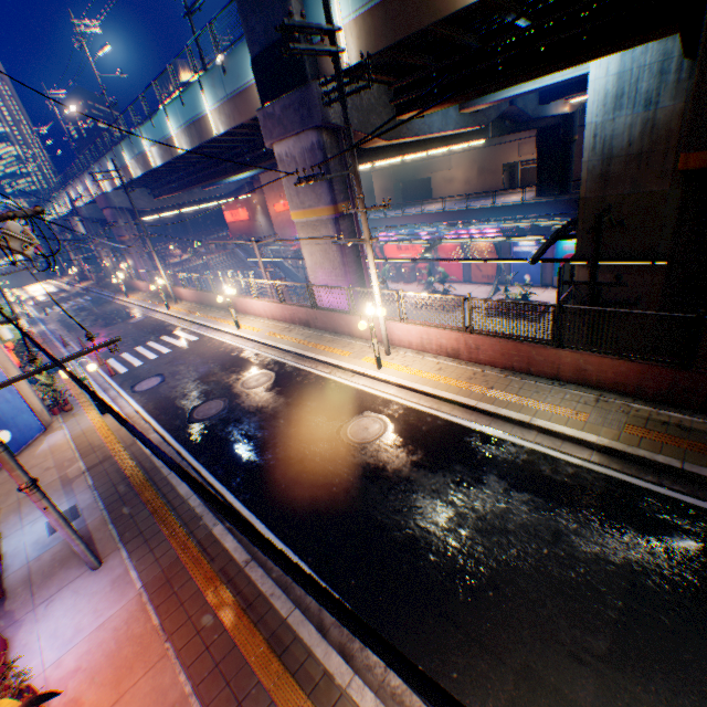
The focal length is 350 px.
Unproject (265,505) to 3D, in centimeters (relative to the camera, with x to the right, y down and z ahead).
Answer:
(-203, 351, 816)

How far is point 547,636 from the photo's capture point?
5.02m

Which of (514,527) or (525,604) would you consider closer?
(525,604)

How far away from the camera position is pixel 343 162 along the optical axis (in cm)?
1435

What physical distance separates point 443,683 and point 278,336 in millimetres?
14038

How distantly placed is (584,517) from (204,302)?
2442 cm

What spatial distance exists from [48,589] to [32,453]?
22.4 feet

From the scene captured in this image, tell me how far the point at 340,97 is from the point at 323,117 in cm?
406

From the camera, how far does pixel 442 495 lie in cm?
745

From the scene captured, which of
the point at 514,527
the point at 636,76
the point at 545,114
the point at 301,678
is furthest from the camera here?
the point at 545,114

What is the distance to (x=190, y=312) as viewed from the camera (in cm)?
2431

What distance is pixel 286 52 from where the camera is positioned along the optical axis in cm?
829

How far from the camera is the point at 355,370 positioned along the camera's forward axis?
12570 millimetres

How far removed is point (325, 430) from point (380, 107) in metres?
13.3

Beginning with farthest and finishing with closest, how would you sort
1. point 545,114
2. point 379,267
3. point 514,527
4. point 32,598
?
point 379,267 → point 545,114 → point 32,598 → point 514,527

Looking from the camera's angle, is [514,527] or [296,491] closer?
[514,527]

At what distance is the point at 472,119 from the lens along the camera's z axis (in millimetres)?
19594

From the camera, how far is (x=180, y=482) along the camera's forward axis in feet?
30.0

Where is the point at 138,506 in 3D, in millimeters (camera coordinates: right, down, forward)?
(-5261, 3747, 8656)

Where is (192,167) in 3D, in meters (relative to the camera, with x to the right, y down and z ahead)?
(-13.12, -15.20, 28.86)

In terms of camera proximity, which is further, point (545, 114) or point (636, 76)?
point (545, 114)

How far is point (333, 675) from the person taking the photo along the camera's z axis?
4.95m

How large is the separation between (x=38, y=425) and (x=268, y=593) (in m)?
12.0
